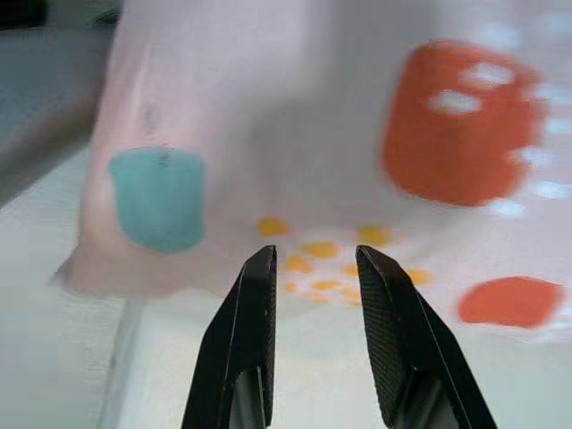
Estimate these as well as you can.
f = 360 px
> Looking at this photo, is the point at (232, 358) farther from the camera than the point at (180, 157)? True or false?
false
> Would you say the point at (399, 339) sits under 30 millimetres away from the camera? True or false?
false
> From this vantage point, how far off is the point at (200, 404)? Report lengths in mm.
about 62 millimetres
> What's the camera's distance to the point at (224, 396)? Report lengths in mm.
about 63 millimetres
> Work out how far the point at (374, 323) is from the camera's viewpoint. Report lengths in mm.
about 88 millimetres
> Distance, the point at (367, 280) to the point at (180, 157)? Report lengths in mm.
about 79 millimetres
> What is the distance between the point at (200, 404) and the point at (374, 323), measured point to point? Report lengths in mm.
about 45 millimetres
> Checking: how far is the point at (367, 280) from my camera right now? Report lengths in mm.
about 100 millimetres
